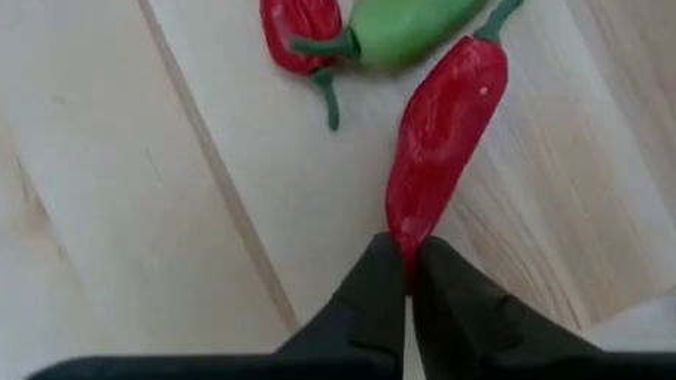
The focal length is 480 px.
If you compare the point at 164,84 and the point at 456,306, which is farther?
the point at 164,84

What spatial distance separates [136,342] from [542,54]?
11.4 centimetres

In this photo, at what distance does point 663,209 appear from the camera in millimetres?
104

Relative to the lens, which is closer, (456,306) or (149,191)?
(456,306)

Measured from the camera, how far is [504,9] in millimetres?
104

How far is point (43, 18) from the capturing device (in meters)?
0.115

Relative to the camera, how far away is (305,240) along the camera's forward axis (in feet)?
0.364

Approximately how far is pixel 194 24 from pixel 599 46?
0.093 m

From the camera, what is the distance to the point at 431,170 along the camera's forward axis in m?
0.096

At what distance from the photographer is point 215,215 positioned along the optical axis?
113 mm

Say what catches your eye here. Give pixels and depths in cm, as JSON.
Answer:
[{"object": "green stem", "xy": [492, 23], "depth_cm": 10.3}]

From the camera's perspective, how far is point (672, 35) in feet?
0.338

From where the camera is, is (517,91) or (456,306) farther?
(517,91)

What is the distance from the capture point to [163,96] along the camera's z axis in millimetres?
113

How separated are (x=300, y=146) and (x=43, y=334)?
0.245 ft

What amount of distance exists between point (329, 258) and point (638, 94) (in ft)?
0.259

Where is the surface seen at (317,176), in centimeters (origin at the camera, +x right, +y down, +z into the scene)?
(-0.4, -0.3, 11.0)

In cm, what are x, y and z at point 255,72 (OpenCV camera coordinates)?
(-1.9, -2.7, 11.1)
